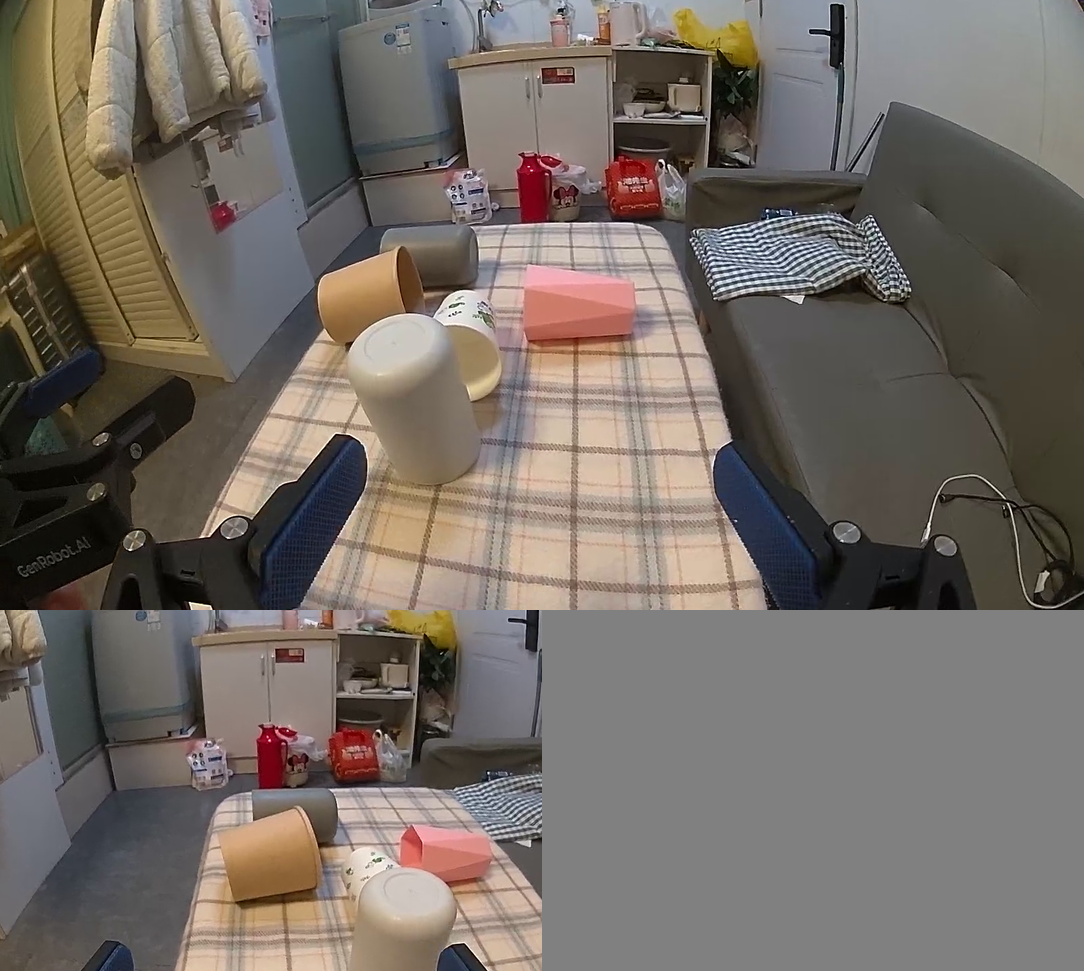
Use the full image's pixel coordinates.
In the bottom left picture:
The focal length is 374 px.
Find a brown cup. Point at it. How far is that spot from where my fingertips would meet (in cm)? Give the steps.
Where the fingertips would meet: at (282, 937), depth ≈ 13.1 cm
Brown cup: at (271, 856), depth ≈ 35.4 cm
Ahead = object depth - fingertip depth = 35.4 - 13.1 = 22.3 cm
Right of the fingertips ≈ -1.1 cm
Down from the fingertips ≈ -1.9 cm
Total distance = √(ahead² + right² + down²) = √(22.3² + (-1.1)² + (-1.9)²) = 22.4 cm
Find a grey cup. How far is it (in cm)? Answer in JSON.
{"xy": [320, 813], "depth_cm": 44.9}
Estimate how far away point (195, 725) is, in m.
2.017
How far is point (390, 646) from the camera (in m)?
1.960
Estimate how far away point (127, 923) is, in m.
1.088
